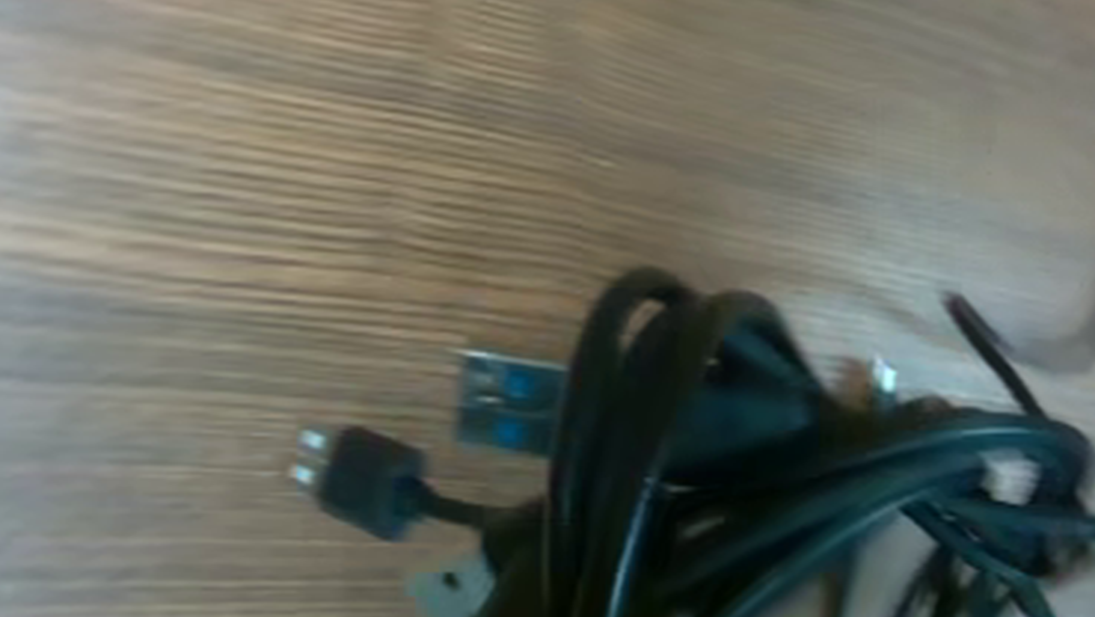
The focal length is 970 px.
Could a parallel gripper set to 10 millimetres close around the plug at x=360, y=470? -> no
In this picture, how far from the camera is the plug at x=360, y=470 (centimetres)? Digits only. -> 21.5
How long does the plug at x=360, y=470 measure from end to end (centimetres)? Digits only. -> 2.8
